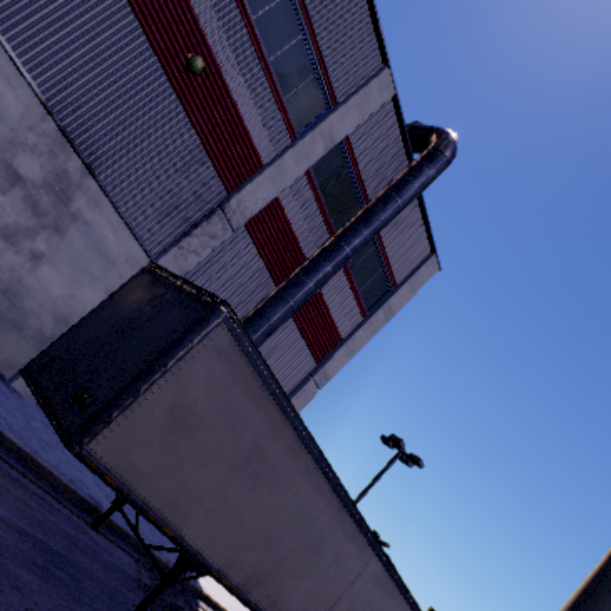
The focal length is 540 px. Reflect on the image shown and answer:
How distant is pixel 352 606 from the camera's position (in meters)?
12.1

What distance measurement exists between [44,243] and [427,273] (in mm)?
15608

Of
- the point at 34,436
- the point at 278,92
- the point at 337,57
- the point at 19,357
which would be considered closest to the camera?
the point at 34,436

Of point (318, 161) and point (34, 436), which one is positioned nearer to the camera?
point (34, 436)

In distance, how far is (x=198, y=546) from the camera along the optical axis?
27.6 ft

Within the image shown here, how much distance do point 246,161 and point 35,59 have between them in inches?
244

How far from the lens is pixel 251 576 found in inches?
375

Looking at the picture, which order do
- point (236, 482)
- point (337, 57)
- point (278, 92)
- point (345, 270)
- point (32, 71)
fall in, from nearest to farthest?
point (236, 482), point (32, 71), point (278, 92), point (337, 57), point (345, 270)

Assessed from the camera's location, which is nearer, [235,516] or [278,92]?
[235,516]

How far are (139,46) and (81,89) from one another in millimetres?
1819

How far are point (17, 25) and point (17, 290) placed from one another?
19.1 ft

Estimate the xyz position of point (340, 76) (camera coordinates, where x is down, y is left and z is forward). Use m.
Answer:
(-7.04, -0.98, 17.03)

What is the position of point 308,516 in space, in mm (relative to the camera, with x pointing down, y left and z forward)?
(4001, -20, 10079)

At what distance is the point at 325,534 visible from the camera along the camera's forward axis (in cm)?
1061

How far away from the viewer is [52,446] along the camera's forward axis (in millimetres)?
11232

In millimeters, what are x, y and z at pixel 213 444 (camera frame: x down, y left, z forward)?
(2128, 1430, 7987)

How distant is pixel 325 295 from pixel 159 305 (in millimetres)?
12127

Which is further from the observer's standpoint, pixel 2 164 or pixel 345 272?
pixel 345 272

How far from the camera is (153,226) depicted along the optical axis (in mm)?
14317

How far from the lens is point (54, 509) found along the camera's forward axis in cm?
864

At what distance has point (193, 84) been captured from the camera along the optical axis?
13.9m

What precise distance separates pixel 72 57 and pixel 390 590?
14.5 metres

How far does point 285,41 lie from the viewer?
50.7ft
